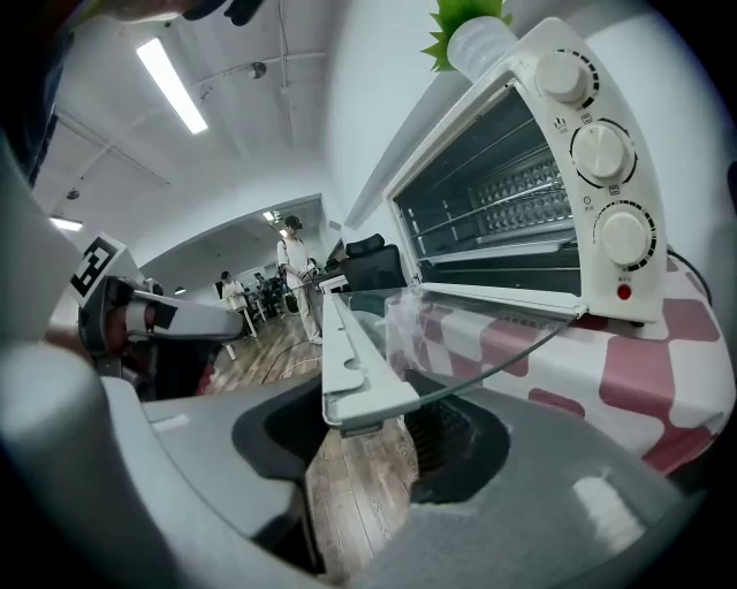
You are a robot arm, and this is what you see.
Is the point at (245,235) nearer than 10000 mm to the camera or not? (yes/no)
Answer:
yes
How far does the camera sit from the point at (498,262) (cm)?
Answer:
21.4 cm
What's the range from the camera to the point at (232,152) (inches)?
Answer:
83.1 in
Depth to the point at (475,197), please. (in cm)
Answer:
40.3 cm
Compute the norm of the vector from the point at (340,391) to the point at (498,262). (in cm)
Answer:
25.7 cm
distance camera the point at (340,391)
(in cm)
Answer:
7.6 cm
